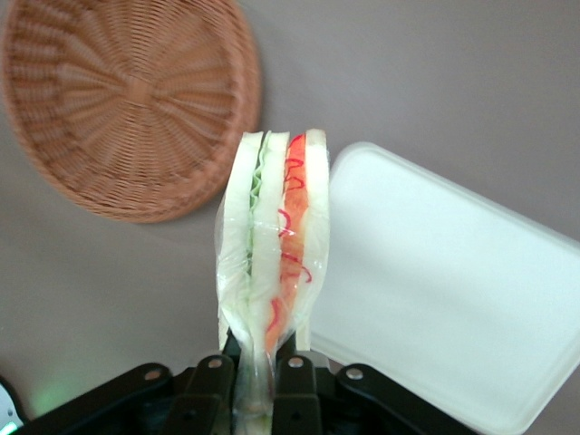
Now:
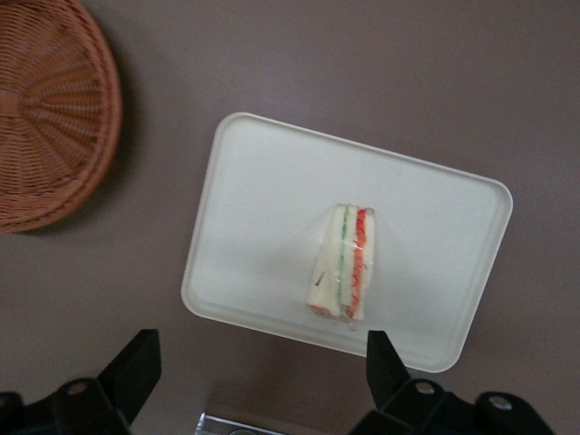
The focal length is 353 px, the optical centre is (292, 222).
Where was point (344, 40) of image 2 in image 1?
[495, 88]
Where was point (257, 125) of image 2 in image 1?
[381, 159]
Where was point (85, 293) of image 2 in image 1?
[170, 286]
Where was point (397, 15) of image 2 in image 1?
[561, 71]
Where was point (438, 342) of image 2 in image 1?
[508, 407]
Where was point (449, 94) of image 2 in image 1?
out of view
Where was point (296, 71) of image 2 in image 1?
[435, 111]
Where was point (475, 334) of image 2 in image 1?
[550, 409]
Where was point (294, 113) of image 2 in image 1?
[421, 154]
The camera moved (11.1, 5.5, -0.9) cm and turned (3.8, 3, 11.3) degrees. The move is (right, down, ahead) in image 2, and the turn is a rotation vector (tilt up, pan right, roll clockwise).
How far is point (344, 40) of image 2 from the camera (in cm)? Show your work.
Same point in image 1: (495, 88)
Lens distortion: small
Without the rotation = (495, 88) rotated by (-3.8, -3, -11.3) degrees = (440, 84)
Disparity in x = 440 - 344 = 96 px
Pixels from centre = 440 - 292 = 148 px
Depth = (focal length × move right - pixels from centre × move ahead) / disparity = (353 × 11.1 - 148 × (-0.9)) / 96 = (3918.3 - (-133.2)) / 96 = 4051.5 / 96 = 42.2 cm
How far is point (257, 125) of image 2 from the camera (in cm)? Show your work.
Same point in image 1: (381, 159)
Lens distortion: small
Without the rotation = (381, 159) rotated by (-3.8, -3, -11.3) degrees = (349, 169)
Disparity in x = 349 - 257 = 92 px
Pixels from centre = 349 - 292 = 57 px
Depth = (focal length × move right - pixels from centre × move ahead) / disparity = (353 × 11.1 - 57 × (-0.9)) / 92 = (3918.3 - (-51.3)) / 92 = 3969.6 / 92 = 43.1 cm
